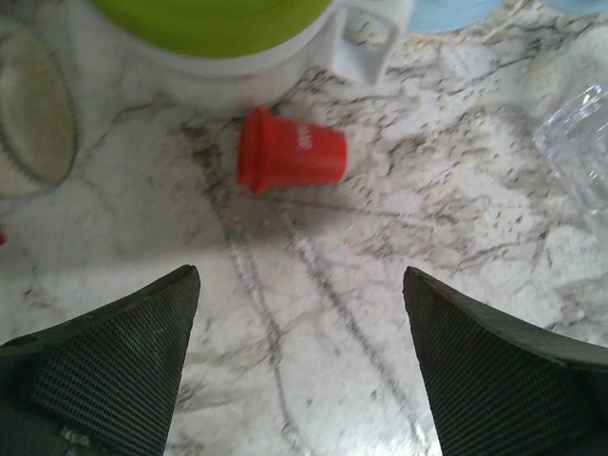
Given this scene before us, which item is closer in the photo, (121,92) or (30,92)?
(30,92)

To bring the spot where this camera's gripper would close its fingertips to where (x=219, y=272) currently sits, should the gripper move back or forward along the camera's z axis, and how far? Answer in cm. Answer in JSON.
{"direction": "forward", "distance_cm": 2.6}

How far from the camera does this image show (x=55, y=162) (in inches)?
5.65

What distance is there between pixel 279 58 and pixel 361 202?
0.293 ft

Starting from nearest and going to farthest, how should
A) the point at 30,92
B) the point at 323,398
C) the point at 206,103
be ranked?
the point at 30,92, the point at 206,103, the point at 323,398

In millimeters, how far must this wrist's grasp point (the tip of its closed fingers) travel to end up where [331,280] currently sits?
40

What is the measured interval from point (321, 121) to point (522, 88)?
0.109 m

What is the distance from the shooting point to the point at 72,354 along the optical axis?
2.85 inches

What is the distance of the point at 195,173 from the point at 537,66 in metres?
0.184

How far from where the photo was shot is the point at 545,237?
19.8 cm

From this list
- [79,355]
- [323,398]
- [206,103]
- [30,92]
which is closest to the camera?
[79,355]

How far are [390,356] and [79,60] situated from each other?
20.3cm

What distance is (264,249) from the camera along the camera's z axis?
17.8 centimetres

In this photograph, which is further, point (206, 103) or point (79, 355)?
point (206, 103)

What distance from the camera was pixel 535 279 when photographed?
0.198 metres

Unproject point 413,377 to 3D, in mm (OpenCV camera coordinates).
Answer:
(57, 77, 191)

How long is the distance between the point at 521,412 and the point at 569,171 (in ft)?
0.568

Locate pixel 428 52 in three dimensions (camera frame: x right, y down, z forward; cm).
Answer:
(6.3, -8.8, 18.5)

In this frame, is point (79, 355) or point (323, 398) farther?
point (323, 398)

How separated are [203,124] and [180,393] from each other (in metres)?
0.127

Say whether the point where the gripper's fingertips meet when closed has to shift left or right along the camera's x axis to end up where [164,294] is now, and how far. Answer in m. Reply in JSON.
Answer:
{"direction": "left", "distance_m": 0.037}

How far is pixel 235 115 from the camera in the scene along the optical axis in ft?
0.566

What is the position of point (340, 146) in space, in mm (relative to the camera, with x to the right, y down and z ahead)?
(16, -35, 158)

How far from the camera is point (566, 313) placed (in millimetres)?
202

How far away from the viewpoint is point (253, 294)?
17.9cm

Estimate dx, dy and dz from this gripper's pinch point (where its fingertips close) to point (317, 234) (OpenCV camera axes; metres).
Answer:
(0.013, -0.016, 0.032)

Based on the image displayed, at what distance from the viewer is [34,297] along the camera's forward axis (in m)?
0.166
